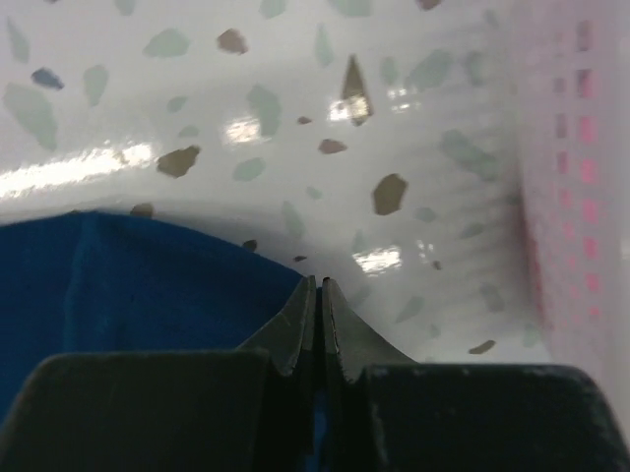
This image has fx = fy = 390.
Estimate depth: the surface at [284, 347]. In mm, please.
Estimated at 82 mm.
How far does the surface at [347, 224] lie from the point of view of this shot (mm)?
The surface at [347, 224] sits about 175 mm away.
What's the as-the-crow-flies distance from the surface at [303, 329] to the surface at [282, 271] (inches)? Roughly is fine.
The distance is about 3 in.
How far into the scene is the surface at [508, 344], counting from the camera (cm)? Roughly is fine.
It's about 20 cm away.
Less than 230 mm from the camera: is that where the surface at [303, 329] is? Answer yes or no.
yes
